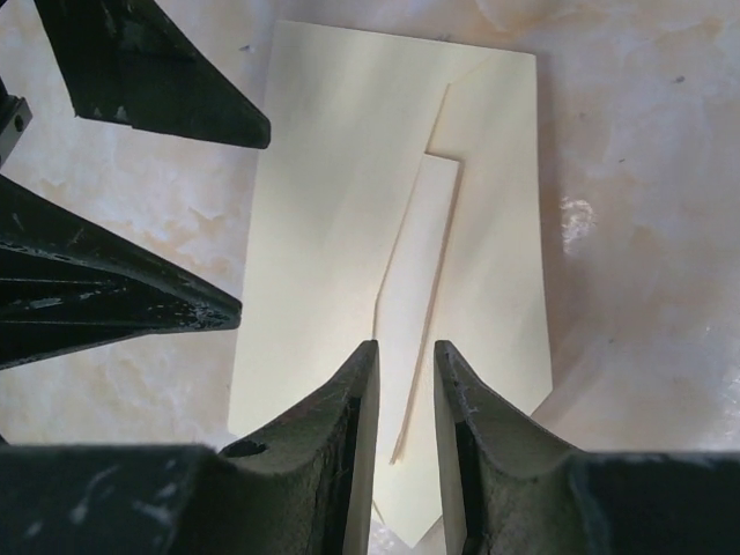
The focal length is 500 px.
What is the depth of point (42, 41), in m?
0.316
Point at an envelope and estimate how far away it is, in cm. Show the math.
Pixel: (393, 251)
Endpoints: (376, 513), (432, 42)
Size in pixels = √((432 - 376)² + (513 - 42)²) = 474 px
Real size ≈ 21.7 cm
Depth = focal length × real size / size in pixels = 500 × 21.7 / 474 = 22.9 cm
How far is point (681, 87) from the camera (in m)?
0.160
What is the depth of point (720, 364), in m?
0.168
